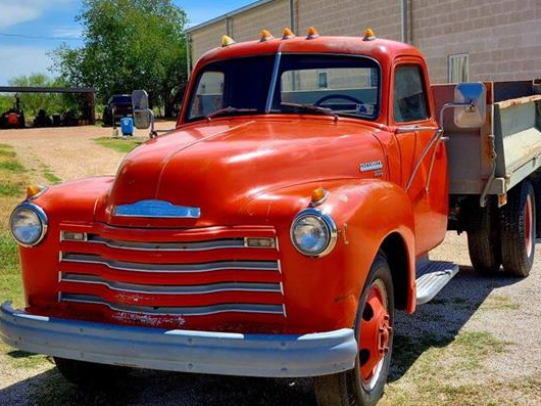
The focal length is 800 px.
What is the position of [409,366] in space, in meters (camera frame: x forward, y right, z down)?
(5.31, 0.93, 1.08)

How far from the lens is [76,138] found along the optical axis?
3458 centimetres

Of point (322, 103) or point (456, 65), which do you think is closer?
point (322, 103)

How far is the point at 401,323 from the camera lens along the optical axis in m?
6.32

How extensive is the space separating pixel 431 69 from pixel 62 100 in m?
50.9

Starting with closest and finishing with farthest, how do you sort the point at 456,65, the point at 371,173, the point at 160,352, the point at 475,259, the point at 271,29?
the point at 160,352
the point at 371,173
the point at 475,259
the point at 456,65
the point at 271,29

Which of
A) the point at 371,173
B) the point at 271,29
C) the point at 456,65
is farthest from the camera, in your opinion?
the point at 271,29

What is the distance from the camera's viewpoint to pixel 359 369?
427cm

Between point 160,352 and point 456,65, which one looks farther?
point 456,65

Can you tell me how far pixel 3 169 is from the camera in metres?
20.0

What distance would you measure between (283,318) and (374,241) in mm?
653

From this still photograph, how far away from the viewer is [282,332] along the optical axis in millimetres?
3887

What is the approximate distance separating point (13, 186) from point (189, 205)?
13.0 metres

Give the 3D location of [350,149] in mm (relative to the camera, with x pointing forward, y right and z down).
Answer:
(4832, 484, -321)

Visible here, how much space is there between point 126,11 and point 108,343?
58.3 m

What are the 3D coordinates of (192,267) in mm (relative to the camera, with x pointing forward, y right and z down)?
(3963, -388, 319)

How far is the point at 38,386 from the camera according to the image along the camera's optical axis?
5.15m

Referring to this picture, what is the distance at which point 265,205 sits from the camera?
3.99 metres

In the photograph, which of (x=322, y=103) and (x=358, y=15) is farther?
(x=358, y=15)

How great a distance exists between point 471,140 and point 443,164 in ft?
1.34

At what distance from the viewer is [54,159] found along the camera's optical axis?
950 inches

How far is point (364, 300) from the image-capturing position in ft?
13.5

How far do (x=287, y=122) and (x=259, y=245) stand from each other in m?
1.50
